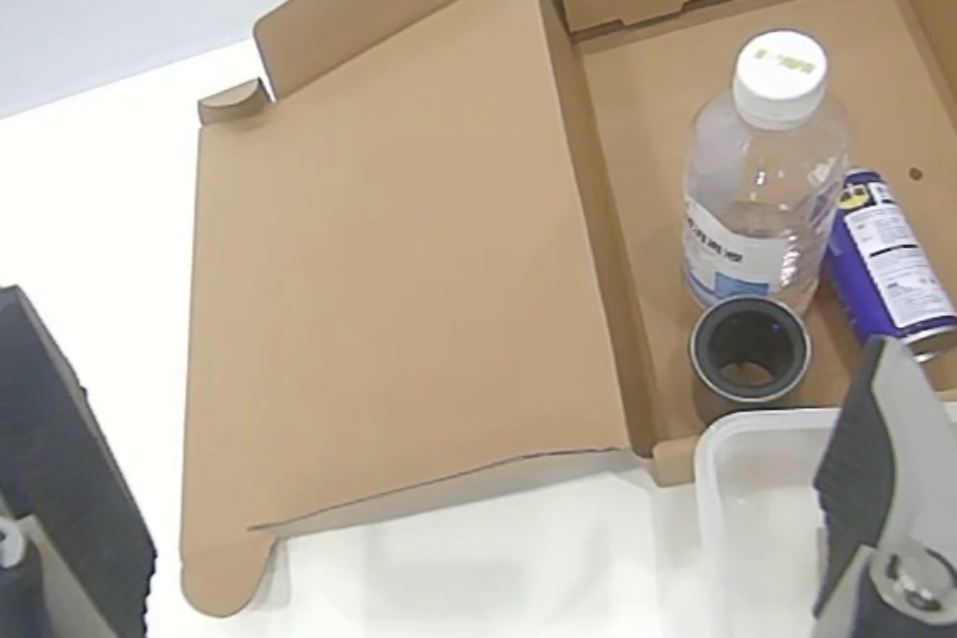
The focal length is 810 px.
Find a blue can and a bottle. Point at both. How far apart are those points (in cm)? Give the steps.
Blue can: at (886, 284), depth ≈ 37.1 cm
Bottle: at (767, 161), depth ≈ 29.5 cm
Offset in the image plane ≈ 9.6 cm
Depth offset = 37.1 - 29.5 = 7.6 cm
Straight-line distance = sqrt(offset in the image plane^2 + depth offset^2) = sqrt(9.6^2 + 7.6^2) = 12.2 cm
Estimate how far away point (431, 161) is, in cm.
47.2
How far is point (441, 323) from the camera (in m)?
0.43
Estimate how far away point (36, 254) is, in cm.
59.3
